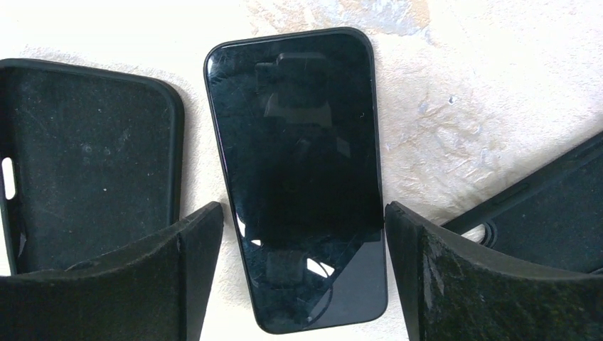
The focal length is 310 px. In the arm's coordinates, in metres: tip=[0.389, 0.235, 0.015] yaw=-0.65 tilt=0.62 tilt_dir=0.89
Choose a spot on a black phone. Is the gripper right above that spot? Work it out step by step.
Black phone: at (299, 177)
Going straight down, the gripper lands at: (303, 207)
Gap right in the picture ≈ -0.002 m
Gap up in the picture ≈ 0.015 m
Picture right, in the arm's axes = (cos(yaw), sin(yaw)) = (cos(-0.65), sin(-0.65)) = (0.796, -0.605)
Picture up, in the arm's axes = (-sin(yaw), cos(yaw)) = (0.605, 0.796)
Move = gap right * picture right + gap up * picture up = -0.002 * (0.796, -0.605) + 0.015 * (0.605, 0.796) = (0.007, 0.013) m
Goal = tip + move = (0.389, 0.235) + (0.007, 0.013) = (0.396, 0.248) m
Length of the move = sqrt(0.007^2 + 0.013^2) = 0.015 m
Lined up (within 0.02 m)? 0.015 < 0.02, so yes
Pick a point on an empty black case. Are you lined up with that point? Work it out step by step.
Empty black case: at (84, 164)
Going straight down, the gripper lands at: (303, 207)
Gap right in the picture ≈ -0.101 m
Gap up in the picture ≈ 0.022 m
Picture right, in the arm's axes = (cos(yaw), sin(yaw)) = (cos(-0.65), sin(-0.65)) = (0.796, -0.605)
Picture up, in the arm's axes = (-sin(yaw), cos(yaw)) = (0.605, 0.796)
Move = gap right * picture right + gap up * picture up = -0.101 * (0.796, -0.605) + 0.022 * (0.605, 0.796) = (-0.067, 0.079) m
Goal = tip + move = (0.389, 0.235) + (-0.067, 0.079) = (0.322, 0.314) m
Length of the move = sqrt((-0.067)^2 + 0.079^2) = 0.104 m
Lined up (within 0.02 m)? 0.104 >= 0.02, so no
